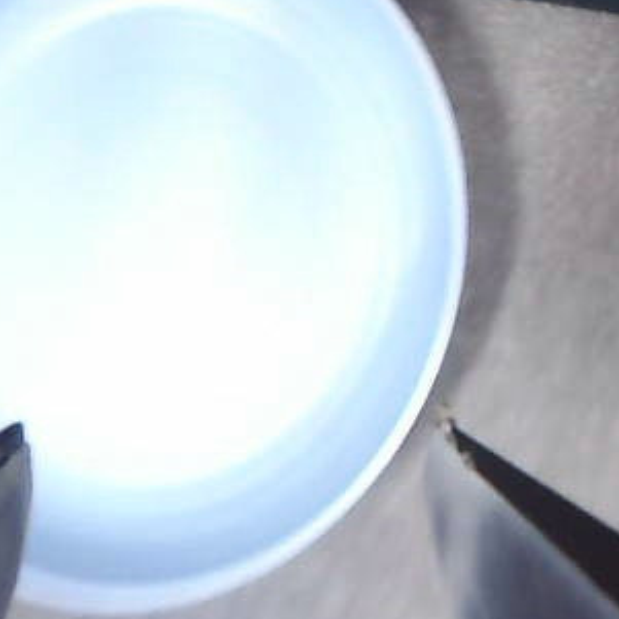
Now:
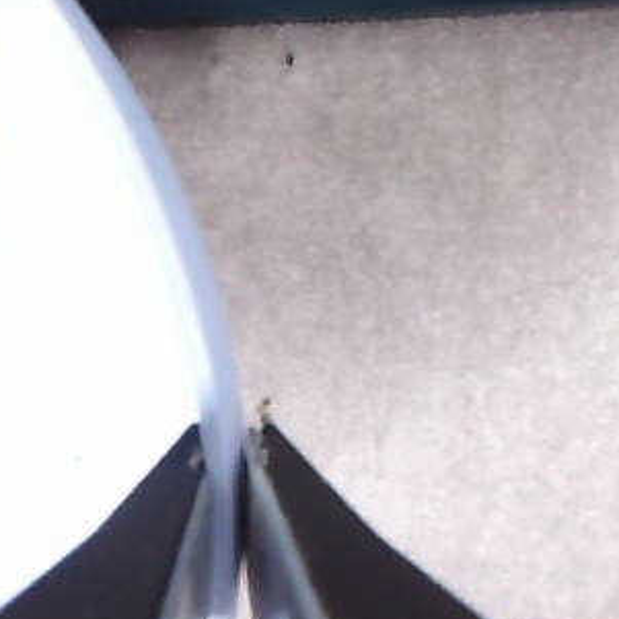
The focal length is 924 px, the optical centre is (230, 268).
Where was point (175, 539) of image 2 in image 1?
on the gripper
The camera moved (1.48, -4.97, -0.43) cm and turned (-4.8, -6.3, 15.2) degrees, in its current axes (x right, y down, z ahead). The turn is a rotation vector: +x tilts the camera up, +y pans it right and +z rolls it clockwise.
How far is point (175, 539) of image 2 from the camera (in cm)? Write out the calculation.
Match in image 1: it moves with the camera, so can't triangulate
Estimated depth ≈ 9.4 cm
